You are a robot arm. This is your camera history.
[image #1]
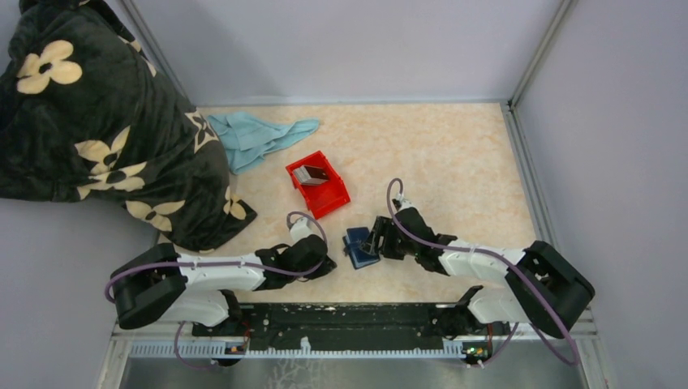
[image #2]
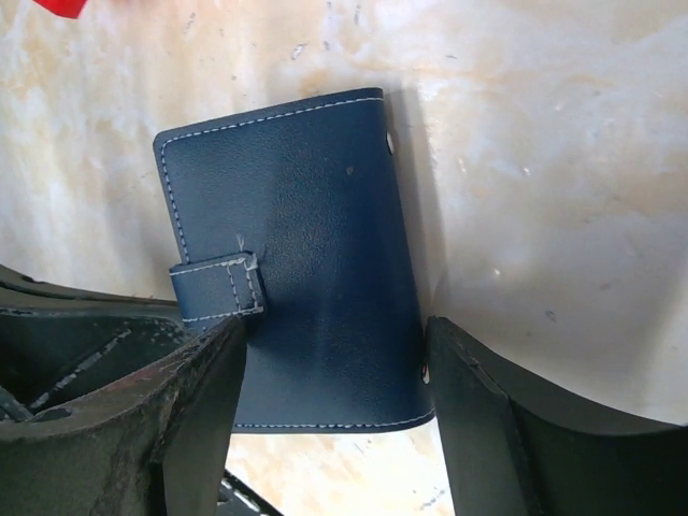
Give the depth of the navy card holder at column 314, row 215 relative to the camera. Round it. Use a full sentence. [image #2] Relative to the camera, the navy card holder at column 314, row 215 sits at a depth of 0.14 m.
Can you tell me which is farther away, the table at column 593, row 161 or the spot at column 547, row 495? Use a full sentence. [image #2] Of the table at column 593, row 161 and the spot at column 547, row 495, the camera is farther from the table at column 593, row 161.
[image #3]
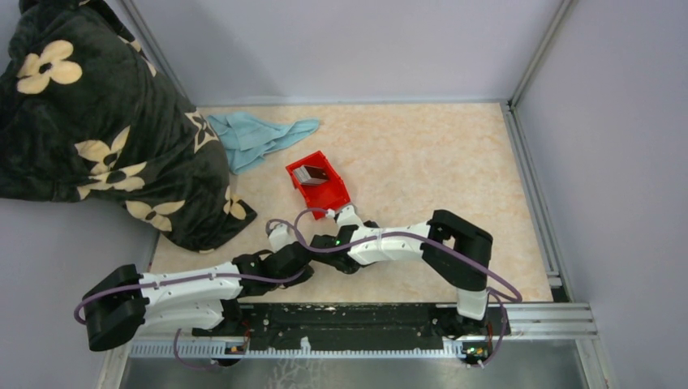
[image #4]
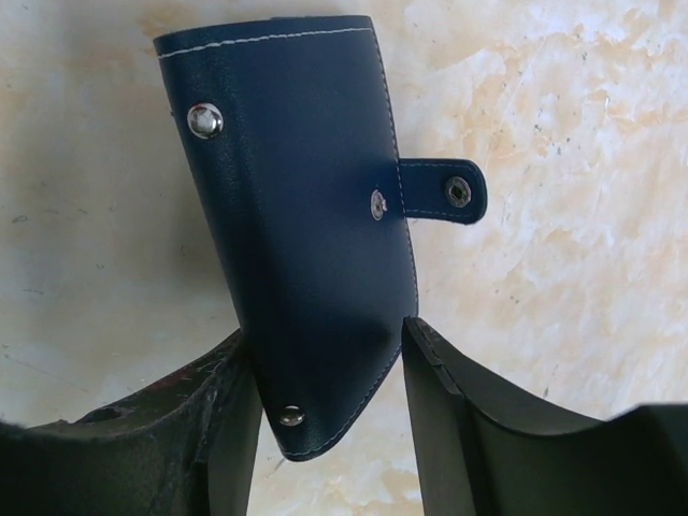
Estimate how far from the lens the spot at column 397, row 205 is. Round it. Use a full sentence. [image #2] The spot at column 397, row 205 lies at roughly 0.14 m from the camera.
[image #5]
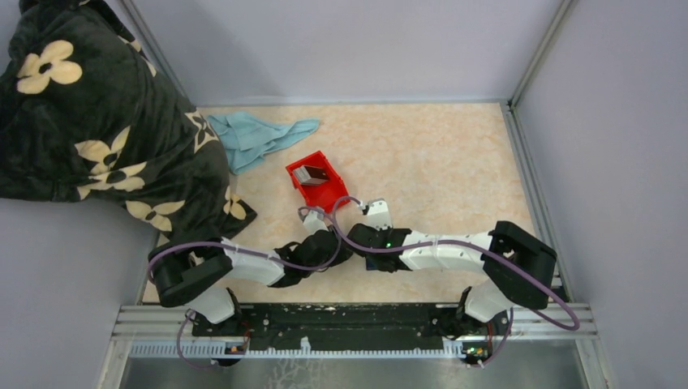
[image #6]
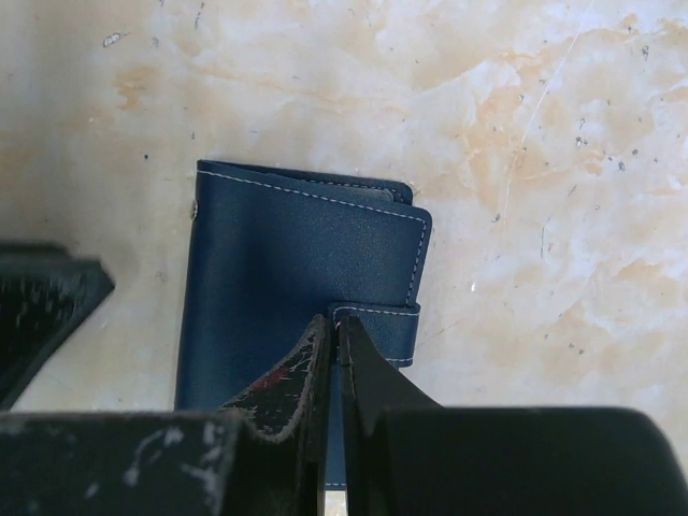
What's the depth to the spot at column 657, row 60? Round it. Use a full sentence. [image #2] The spot at column 657, row 60 is at a depth of 0.10 m.
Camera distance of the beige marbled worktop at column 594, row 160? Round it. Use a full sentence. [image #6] Looking through the camera, the beige marbled worktop at column 594, row 160 is about 0.18 m away.
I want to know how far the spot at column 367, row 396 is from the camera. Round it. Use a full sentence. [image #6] The range from the camera to the spot at column 367, row 396 is 0.08 m.
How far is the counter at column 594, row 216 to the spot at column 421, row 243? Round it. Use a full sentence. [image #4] distance from the counter at column 594, row 216 to the spot at column 421, row 243 is roughly 0.12 m
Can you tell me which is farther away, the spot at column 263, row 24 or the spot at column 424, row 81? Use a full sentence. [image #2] Depth comparison of the spot at column 263, row 24 and the spot at column 424, row 81: the farther is the spot at column 263, row 24.
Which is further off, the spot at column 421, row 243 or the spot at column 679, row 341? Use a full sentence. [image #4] Of the spot at column 421, row 243 and the spot at column 679, row 341, the one farther from the camera is the spot at column 679, row 341.
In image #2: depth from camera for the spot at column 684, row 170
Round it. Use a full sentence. The distance between the lens and the spot at column 684, row 170 is 0.10 m.
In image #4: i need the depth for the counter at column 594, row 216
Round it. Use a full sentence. The range from the camera to the counter at column 594, row 216 is 0.25 m.
